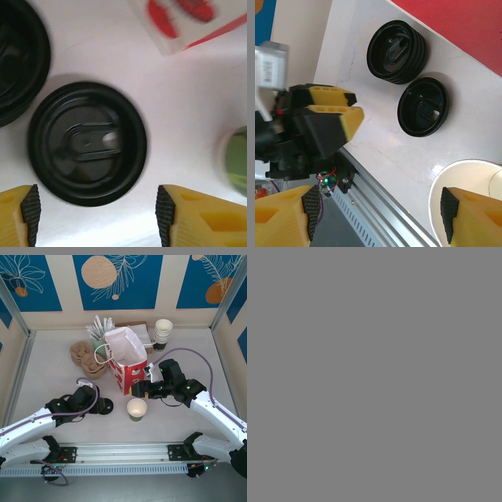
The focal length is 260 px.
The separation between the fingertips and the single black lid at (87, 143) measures 11 centimetres.
